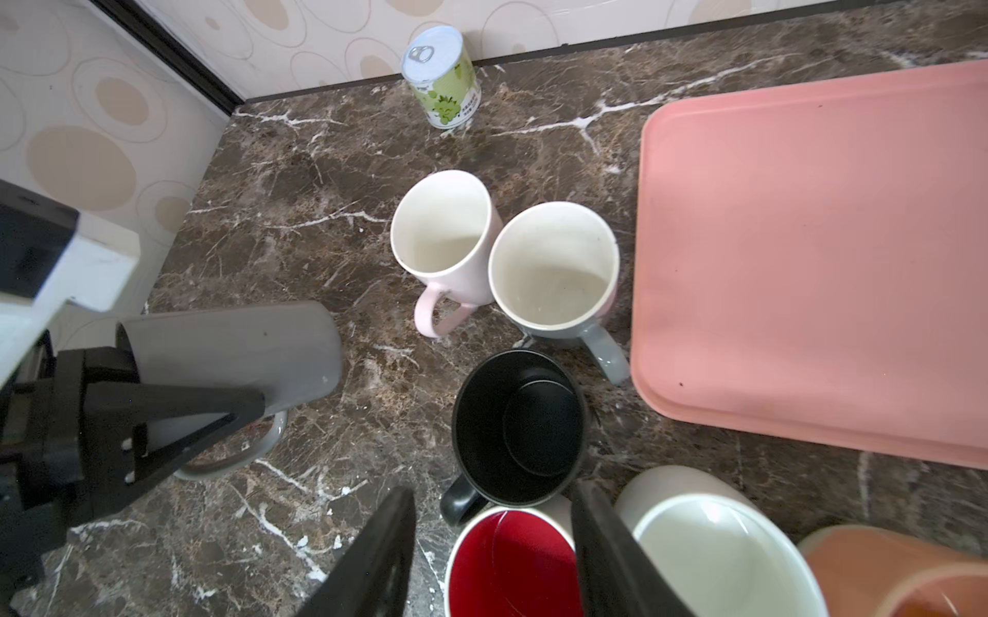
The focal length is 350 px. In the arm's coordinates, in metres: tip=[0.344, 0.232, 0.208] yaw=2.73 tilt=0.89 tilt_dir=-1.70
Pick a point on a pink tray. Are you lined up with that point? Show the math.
Pink tray: pixel (811, 320)
Going straight down, the gripper lands at: (572, 468)
Error right in the image ~ 0.174 m
Error up in the image ~ 0.090 m
Image right, in the arm's axes = (cos(yaw), sin(yaw)) = (cos(2.73), sin(2.73)) = (-0.916, 0.400)
Image up, in the arm's axes = (-sin(yaw), cos(yaw)) = (-0.400, -0.916)
Move = error right * image right + error up * image up = 0.174 * (-0.916, 0.400) + 0.090 * (-0.400, -0.916) = (-0.195, -0.013) m
Goal = tip + move = (0.344, 0.232) + (-0.195, -0.013) = (0.149, 0.219) m
Length of the move = sqrt((-0.195)**2 + (-0.013)**2) = 0.195 m
Lined up (within 0.02 m)? 0.195 >= 0.02, so no
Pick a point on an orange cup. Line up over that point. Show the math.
Orange cup: pixel (883, 573)
Going straight down, the gripper lands at: (572, 468)
Error right in the image ~ 0.134 m
Error up in the image ~ -0.034 m
Image right, in the arm's axes = (cos(yaw), sin(yaw)) = (cos(2.73), sin(2.73)) = (-0.916, 0.400)
Image up, in the arm's axes = (-sin(yaw), cos(yaw)) = (-0.400, -0.916)
Move = error right * image right + error up * image up = 0.134 * (-0.916, 0.400) + (-0.034) * (-0.400, -0.916) = (-0.109, 0.085) m
Goal = tip + move = (0.344, 0.232) + (-0.109, 0.085) = (0.235, 0.317) m
Length of the move = sqrt((-0.109)**2 + 0.085**2) = 0.138 m
Lined up already (within 0.02 m)? 0.138 >= 0.02, so no
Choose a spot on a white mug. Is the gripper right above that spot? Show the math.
White mug: pixel (447, 225)
Going straight down, the gripper lands at: (572, 468)
Error right in the image ~ -0.082 m
Error up in the image ~ 0.181 m
Image right, in the arm's axes = (cos(yaw), sin(yaw)) = (cos(2.73), sin(2.73)) = (-0.916, 0.400)
Image up, in the arm's axes = (-sin(yaw), cos(yaw)) = (-0.400, -0.916)
Move = error right * image right + error up * image up = -0.082 * (-0.916, 0.400) + 0.181 * (-0.400, -0.916) = (0.003, -0.199) m
Goal = tip + move = (0.344, 0.232) + (0.003, -0.199) = (0.347, 0.033) m
Length of the move = sqrt(0.003**2 + (-0.199)**2) = 0.199 m
Lined up (within 0.02 m)? 0.199 >= 0.02, so no
